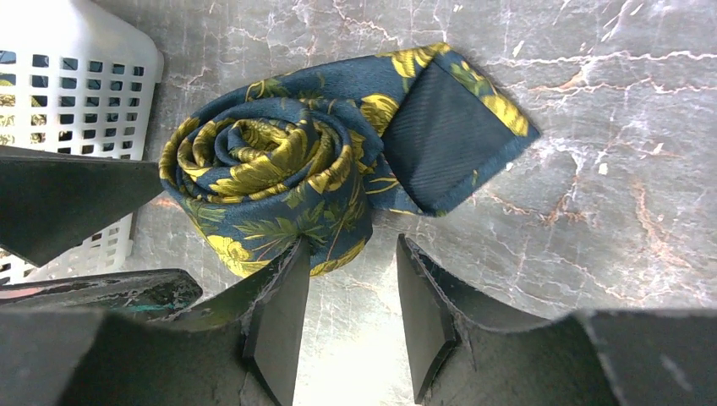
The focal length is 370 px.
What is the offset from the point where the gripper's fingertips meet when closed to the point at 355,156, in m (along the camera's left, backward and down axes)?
(-0.001, -0.003, -0.036)

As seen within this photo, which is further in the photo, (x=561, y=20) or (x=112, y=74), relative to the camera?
(x=112, y=74)

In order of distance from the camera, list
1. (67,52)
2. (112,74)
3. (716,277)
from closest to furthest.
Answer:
1. (716,277)
2. (67,52)
3. (112,74)

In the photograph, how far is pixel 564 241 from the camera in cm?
13.7

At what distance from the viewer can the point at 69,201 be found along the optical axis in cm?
16.8

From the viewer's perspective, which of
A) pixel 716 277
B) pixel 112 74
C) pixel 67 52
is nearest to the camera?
pixel 716 277

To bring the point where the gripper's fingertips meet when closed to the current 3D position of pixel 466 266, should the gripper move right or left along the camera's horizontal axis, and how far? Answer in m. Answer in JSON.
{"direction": "right", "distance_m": 0.049}

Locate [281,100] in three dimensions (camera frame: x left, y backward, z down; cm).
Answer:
(3.0, -14.7, -4.2)

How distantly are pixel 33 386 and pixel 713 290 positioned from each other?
6.52 inches

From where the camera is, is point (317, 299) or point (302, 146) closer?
point (302, 146)

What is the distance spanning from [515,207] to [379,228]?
0.206ft

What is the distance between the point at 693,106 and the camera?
11.3 centimetres

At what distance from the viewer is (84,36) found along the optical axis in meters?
0.194

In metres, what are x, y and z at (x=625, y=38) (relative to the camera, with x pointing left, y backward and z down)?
(-0.089, -0.120, -0.055)

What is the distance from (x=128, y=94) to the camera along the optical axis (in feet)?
0.762

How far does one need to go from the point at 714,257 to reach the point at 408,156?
0.356 feet

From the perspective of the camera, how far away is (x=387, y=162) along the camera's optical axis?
15.7cm

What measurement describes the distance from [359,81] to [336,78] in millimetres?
11

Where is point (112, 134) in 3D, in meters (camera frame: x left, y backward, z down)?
(0.159, -0.235, -0.046)

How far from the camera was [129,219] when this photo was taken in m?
0.285

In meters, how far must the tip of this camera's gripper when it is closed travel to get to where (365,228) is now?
0.012

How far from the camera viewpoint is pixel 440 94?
0.494 feet

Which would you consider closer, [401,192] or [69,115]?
[401,192]

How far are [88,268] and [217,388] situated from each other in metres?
0.279

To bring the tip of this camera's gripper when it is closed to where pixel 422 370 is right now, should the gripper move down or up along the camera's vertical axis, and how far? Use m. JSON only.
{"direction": "down", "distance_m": 0.023}

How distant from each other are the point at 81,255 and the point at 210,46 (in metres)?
0.174

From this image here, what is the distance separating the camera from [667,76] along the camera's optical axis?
11.5 cm
